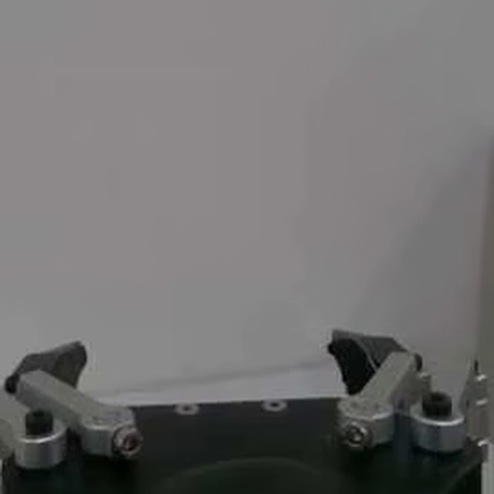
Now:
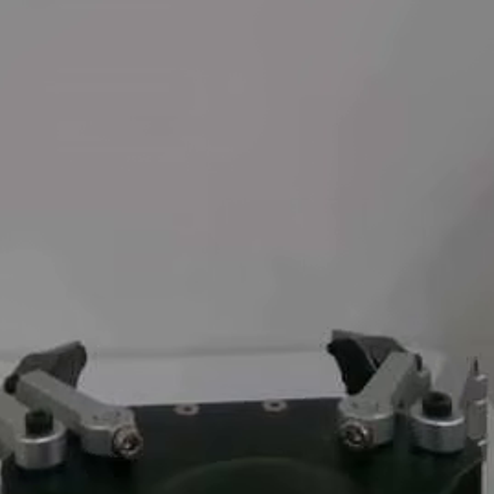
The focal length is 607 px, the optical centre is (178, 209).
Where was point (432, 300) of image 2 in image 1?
[391, 309]
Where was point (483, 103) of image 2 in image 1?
[419, 119]
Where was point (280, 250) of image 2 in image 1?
[241, 275]
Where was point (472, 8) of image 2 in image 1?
[399, 31]
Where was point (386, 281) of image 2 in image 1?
[346, 296]
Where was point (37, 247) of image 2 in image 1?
[4, 293]
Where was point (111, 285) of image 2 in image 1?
[80, 324]
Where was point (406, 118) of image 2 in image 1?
[349, 138]
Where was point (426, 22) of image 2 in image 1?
[358, 48]
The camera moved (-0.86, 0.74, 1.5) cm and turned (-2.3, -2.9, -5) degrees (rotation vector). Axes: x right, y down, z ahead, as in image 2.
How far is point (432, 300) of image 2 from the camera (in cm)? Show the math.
Same point in image 1: (391, 309)
Lens distortion: small
Without the rotation = (391, 309) rotated by (2.3, 2.9, 5) degrees = (416, 306)
Disparity in x = 416 - 432 = -16 px
Pixels from centre = 416 - 178 = 238 px
Depth = (focal length * move right - pixels from centre * move ahead) / disparity = (607 * (-0.86) - 238 * 1.5) / (-16) = (-522.02 - 357) / (-16) = -879.02 / (-16) = 54.9 cm
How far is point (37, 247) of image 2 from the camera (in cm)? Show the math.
Same point in image 1: (4, 293)
Lens distortion: small
Without the rotation = (4, 293) rotated by (2.3, 2.9, 5) degrees = (32, 254)
Disparity in y = 254 - 247 = 7 px, too small to triangulate
Depth ≈ 55.9 cm
